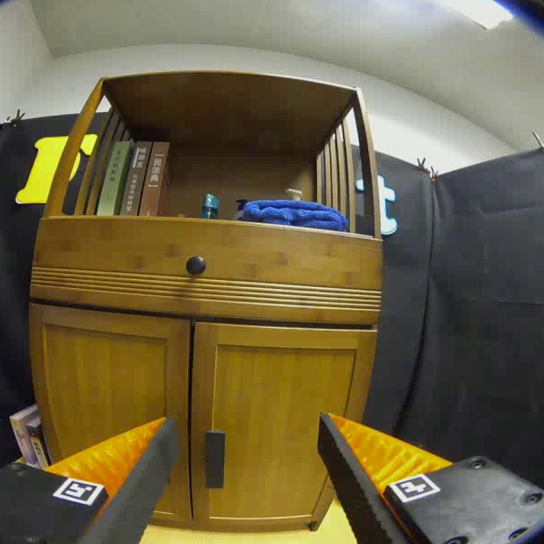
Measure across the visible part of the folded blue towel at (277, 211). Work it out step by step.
Real span ≈ 19.3 cm
Edges: (239, 208), (347, 218)
Span in the image = √((347 − 239)² + (218 − 208)²) = 108 px
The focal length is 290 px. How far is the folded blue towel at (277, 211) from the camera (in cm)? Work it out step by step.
Distance = focal length × real span ÷ span in the image = 290 × 19.3 ÷ 108 = 51.8 cm
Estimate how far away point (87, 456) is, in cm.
8.9
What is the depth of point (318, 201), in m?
0.792
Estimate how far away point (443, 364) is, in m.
0.993
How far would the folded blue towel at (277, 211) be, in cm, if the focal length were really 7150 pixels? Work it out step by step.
Distance = focal length × real span ÷ span in the image = 7150 × 19.3 ÷ 108 = 1277.7 cm
